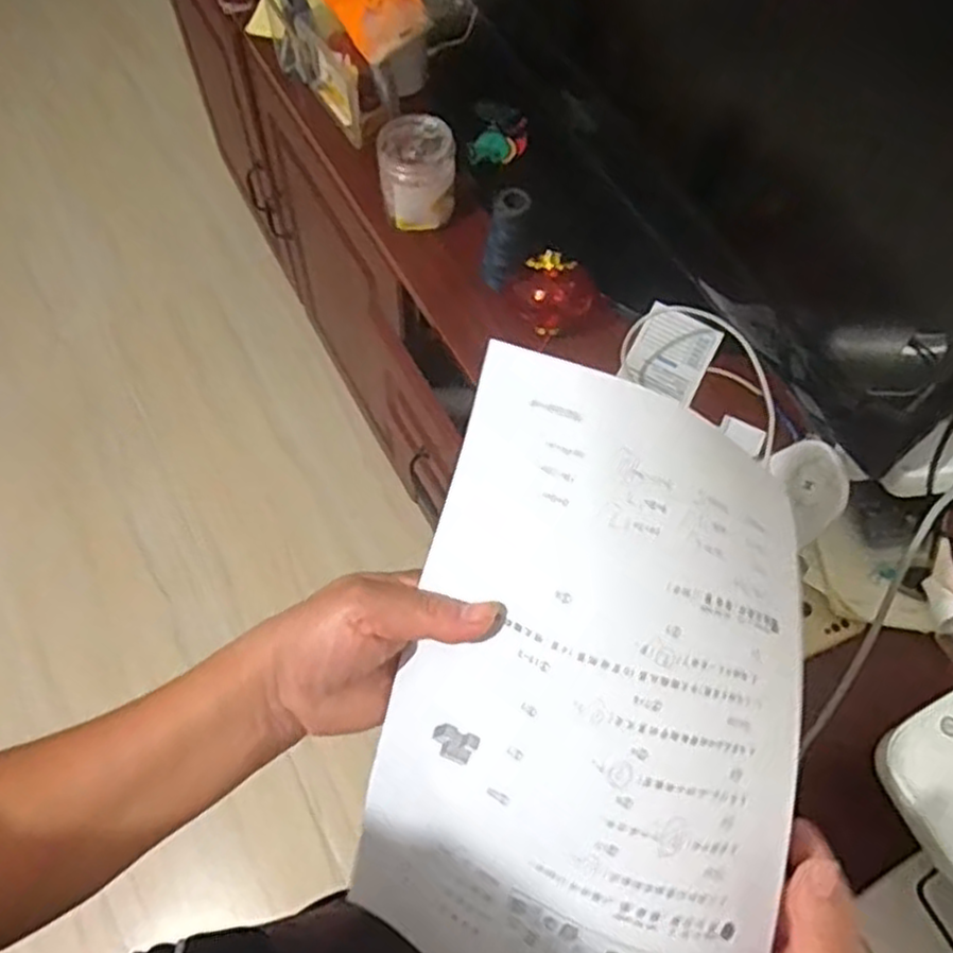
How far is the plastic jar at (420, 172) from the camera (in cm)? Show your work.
Opposite edges: (415, 114), (415, 231)
True size ≈ 12.8 cm
Size in pixels = 231 − 114 = 117 px
Focal length ≈ 790 px
Distance = focal length × true size / size in pixels = 790 × 12.8 / 117 = 86.4 cm
